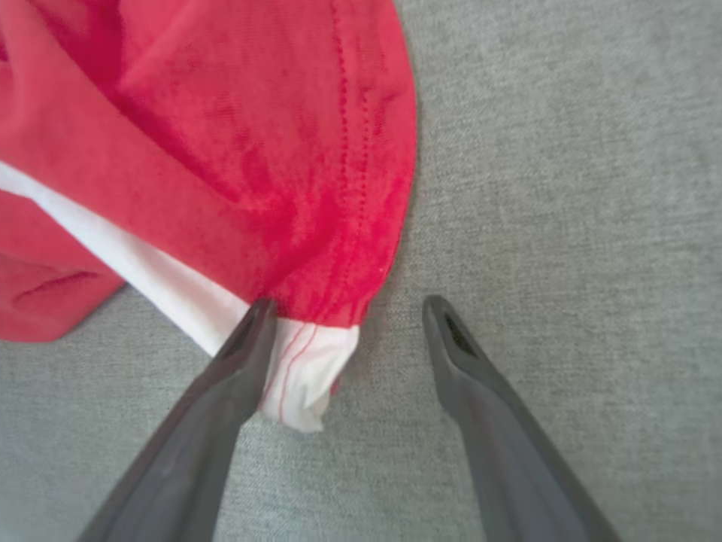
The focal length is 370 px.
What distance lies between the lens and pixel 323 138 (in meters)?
0.110

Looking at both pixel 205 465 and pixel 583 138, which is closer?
pixel 205 465

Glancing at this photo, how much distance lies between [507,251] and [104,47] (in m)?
0.144

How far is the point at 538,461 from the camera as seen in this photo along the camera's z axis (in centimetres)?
5.8

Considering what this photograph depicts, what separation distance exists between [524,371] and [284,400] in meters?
0.062

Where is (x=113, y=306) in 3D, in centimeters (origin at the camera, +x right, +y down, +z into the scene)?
(-9.0, 1.3, 13.2)

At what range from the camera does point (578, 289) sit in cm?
8.4

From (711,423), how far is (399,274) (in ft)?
0.253

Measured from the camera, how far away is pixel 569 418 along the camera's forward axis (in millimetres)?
82

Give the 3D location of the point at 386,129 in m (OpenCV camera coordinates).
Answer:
(0.007, -0.039, 0.105)

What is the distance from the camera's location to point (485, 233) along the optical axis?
0.092m

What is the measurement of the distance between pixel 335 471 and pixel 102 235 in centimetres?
9.7

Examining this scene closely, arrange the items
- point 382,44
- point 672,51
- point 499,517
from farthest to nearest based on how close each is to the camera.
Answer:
point 382,44, point 672,51, point 499,517

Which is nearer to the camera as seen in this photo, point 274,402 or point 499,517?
point 499,517

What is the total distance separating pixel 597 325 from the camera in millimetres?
82

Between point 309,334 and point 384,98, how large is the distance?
0.227ft

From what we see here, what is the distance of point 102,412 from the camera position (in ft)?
0.424

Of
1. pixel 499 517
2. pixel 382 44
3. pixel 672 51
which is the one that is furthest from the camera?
pixel 382 44

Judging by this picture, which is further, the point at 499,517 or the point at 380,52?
the point at 380,52

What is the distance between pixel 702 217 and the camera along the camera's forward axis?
0.079 metres

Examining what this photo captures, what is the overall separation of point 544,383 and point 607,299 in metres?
0.024

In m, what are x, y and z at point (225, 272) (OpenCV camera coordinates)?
(-0.042, 0.000, 0.113)

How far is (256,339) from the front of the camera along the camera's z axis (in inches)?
3.53
